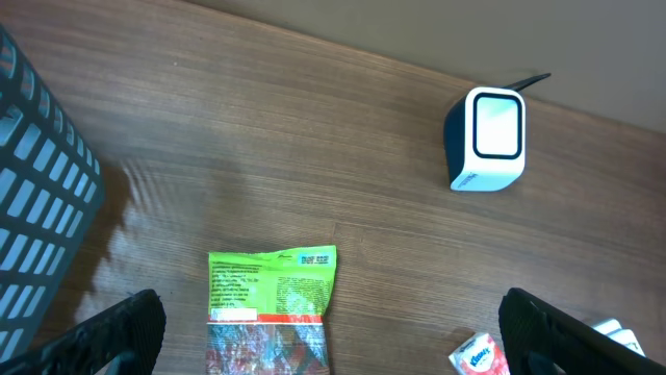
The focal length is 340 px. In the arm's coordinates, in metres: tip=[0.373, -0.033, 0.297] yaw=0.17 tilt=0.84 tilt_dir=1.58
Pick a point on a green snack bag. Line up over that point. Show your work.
Green snack bag: at (272, 286)
Where the gripper would land: (280, 315)
Error right in the picture ≈ -0.011 m
Error up in the picture ≈ 0.028 m
Picture right, in the arm's axes = (cos(yaw), sin(yaw)) = (cos(0.17), sin(0.17)) = (0.986, 0.169)
Picture up, in the arm's axes = (-sin(yaw), cos(yaw)) = (-0.169, 0.986)
Move = error right · picture right + error up · picture up = -0.011 · (0.986, 0.169) + 0.028 · (-0.169, 0.986) = (-0.016, 0.026) m
Goal = tip + move = (0.373, -0.033) + (-0.016, 0.026) = (0.357, -0.007) m
Distance to move = √((-0.016)² + 0.026²) = 0.031 m
Lined up already (within 0.02 m)? 0.031 ≥ 0.02, so no
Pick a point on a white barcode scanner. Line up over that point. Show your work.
White barcode scanner: at (484, 123)
Where the gripper would land: (280, 315)
Error right in the picture ≈ 0.239 m
Error up in the picture ≈ 0.231 m
Picture right, in the arm's axes = (cos(yaw), sin(yaw)) = (cos(0.17), sin(0.17)) = (0.986, 0.169)
Picture up, in the arm's axes = (-sin(yaw), cos(yaw)) = (-0.169, 0.986)
Move = error right · picture right + error up · picture up = 0.239 · (0.986, 0.169) + 0.231 · (-0.169, 0.986) = (0.197, 0.268) m
Goal = tip + move = (0.373, -0.033) + (0.197, 0.268) = (0.570, 0.235) m
Distance to move = √(0.197² + 0.268²) = 0.333 m
Lined up already (within 0.02 m)? 0.333 ≥ 0.02, so no
